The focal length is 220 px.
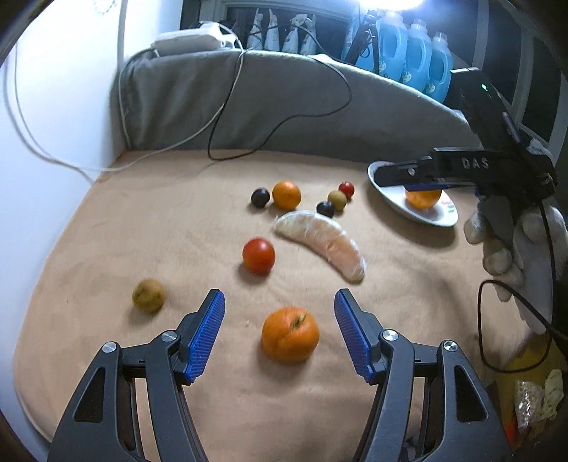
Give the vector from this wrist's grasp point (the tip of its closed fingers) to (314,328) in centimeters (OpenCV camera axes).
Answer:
(2.4, 2.8, 0.7)

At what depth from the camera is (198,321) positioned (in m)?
0.080

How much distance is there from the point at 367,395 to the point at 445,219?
294 millimetres

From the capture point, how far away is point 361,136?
1.216 feet

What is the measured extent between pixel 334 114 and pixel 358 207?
0.598 feet

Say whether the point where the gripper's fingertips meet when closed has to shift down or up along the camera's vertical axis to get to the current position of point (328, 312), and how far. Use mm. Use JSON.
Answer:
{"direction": "down", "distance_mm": 31}

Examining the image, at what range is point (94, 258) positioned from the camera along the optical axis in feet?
0.574

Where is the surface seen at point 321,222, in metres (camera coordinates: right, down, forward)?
(0.045, -0.014, 0.228)

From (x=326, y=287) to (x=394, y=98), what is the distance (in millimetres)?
368

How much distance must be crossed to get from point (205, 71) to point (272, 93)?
0.121m

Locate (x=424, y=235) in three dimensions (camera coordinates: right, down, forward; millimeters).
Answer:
(209, 0, 266)

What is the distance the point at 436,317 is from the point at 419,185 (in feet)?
0.486

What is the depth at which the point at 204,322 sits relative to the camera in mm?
81

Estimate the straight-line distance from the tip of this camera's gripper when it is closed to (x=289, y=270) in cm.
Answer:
7.5

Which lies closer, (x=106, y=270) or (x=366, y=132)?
(x=106, y=270)

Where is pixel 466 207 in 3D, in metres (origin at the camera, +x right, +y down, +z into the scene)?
(0.419, -0.062, 0.351)

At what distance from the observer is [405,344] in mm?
64

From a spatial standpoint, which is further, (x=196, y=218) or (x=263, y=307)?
(x=196, y=218)

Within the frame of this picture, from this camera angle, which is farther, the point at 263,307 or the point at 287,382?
the point at 263,307

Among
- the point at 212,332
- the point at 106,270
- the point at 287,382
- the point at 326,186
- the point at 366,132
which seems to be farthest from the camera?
the point at 366,132

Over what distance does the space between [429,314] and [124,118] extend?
1.796 ft

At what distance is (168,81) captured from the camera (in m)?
0.269

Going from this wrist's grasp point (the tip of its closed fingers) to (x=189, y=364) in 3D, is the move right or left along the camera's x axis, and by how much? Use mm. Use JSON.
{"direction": "left", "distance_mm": 30}

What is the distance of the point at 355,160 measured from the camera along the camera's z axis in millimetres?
411

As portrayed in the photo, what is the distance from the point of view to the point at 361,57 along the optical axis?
363 millimetres

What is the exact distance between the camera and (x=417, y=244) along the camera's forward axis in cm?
25.1

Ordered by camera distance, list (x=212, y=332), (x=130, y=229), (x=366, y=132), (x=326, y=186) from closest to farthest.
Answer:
(x=212, y=332) < (x=130, y=229) < (x=326, y=186) < (x=366, y=132)
